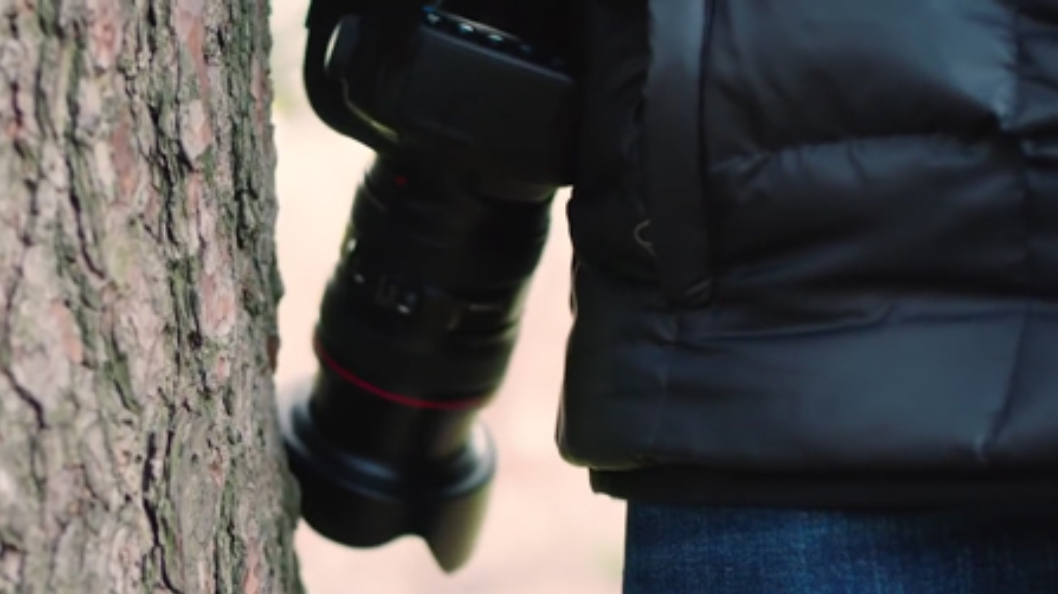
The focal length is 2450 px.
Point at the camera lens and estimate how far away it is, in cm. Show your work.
Position in the image: (410, 360)
Edge pixels: (368, 545), (453, 176)
Size in the image = sqrt((453 - 368)^2 + (545 - 176)^2) = 379 px
Real size ≈ 15.5 cm
Depth = focal length * real size / size in the image = 2450 * 15.5 / 379 = 100.2 cm
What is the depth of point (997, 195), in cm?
77.8
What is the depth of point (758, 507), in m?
0.829
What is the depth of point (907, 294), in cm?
79.5
